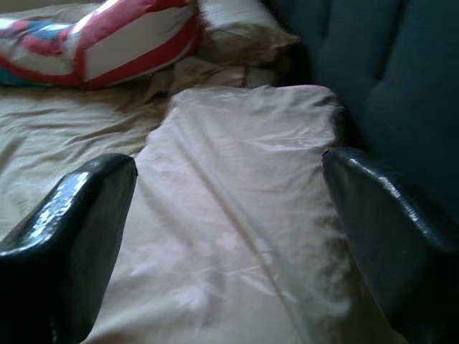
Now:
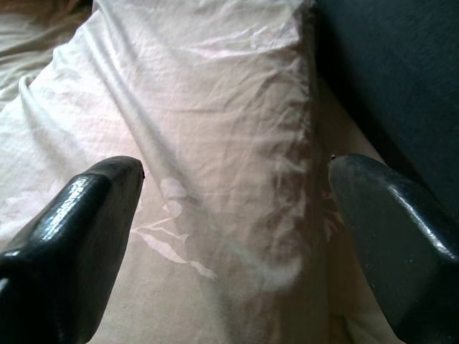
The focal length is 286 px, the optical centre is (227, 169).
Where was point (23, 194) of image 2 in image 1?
[148, 244]
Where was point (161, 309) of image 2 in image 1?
[262, 324]
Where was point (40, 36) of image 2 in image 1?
[124, 120]
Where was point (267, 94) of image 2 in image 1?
[315, 180]
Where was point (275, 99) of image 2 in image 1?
[321, 184]
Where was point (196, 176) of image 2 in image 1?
[273, 238]
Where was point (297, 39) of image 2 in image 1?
[332, 138]
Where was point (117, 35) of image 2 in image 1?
[196, 129]
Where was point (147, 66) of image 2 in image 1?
[221, 153]
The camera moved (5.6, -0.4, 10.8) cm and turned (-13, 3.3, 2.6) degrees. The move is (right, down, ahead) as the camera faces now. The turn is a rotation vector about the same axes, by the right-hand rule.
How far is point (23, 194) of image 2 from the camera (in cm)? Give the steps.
Match in image 1: (148, 244)
Lens distortion: small
Without the rotation = (148, 244) rotated by (13, -3.3, -2.6) degrees = (135, 182)
Shift in x = 135 - 23 = 112 px
Pixels from centre = 135 - 227 = -92 px
Depth = (focal length * move right - pixels from centre * move ahead) / shift = (286 * 5.6 - (-92) * 10.8) / 112 = (1601.6 - (-993.6)) / 112 = 2595.2 / 112 = 23.2 cm
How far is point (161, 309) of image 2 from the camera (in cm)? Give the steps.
Match in image 1: (262, 324)
Lens distortion: small
Without the rotation = (262, 324) rotated by (13, -3.3, -2.6) degrees = (248, 246)
Shift in x = 248 - 161 = 87 px
Pixels from centre = 248 - 227 = 21 px
Depth = (focal length * move right - pixels from centre * move ahead) / shift = (286 * 5.6 - 21 * 10.8) / 87 = (1601.6 - 226.8) / 87 = 1374.8 / 87 = 15.8 cm
